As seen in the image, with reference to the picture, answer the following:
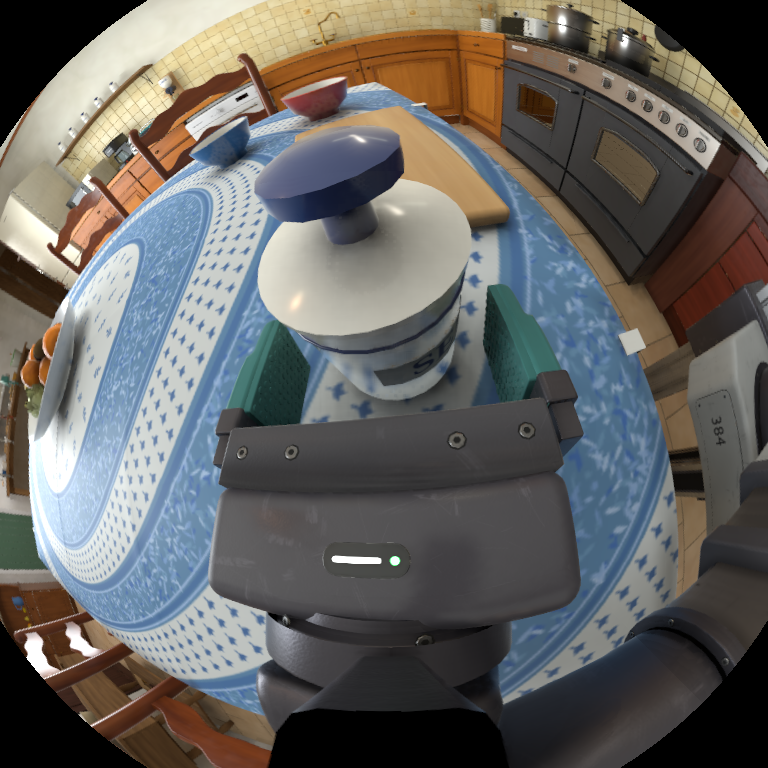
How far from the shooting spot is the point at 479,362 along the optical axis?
157mm

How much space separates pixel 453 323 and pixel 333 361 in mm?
51

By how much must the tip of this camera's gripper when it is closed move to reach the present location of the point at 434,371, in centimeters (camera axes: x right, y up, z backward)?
(2.3, -2.0, -0.3)

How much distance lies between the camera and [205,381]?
194mm

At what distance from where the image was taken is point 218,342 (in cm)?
20.3

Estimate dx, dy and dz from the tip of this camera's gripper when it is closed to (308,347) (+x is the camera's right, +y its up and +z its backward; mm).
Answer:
(-54, -1, -54)

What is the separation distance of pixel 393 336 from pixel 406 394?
6.9 cm

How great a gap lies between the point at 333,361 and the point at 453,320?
5.1 centimetres

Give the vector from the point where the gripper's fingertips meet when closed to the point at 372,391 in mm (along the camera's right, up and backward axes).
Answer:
(-8, -30, -15)

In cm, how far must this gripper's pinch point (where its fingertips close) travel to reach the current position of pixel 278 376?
5.5

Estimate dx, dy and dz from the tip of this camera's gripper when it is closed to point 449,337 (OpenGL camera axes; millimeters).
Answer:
(26, -7, 19)

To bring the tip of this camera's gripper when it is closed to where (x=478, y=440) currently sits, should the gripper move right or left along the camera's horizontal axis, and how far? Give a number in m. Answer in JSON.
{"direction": "right", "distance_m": 0.021}

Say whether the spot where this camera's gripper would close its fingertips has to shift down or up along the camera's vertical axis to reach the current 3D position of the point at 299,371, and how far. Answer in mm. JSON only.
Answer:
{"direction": "down", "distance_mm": 20}

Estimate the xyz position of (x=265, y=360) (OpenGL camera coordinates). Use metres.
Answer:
(-0.049, 0.010, -0.105)

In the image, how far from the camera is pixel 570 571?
3.7cm

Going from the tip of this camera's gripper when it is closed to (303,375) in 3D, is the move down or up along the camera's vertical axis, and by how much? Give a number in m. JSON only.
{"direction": "down", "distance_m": 0.022}

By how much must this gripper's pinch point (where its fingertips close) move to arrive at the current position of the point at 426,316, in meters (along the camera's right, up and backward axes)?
(0.011, -0.006, 0.050)

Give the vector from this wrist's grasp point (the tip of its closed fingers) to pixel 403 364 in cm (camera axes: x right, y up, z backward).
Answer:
(0.6, -1.9, 2.5)

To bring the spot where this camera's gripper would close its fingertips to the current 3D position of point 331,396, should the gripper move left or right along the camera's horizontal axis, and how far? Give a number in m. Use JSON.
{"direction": "left", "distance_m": 0.035}

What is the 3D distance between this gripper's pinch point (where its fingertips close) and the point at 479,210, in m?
0.136
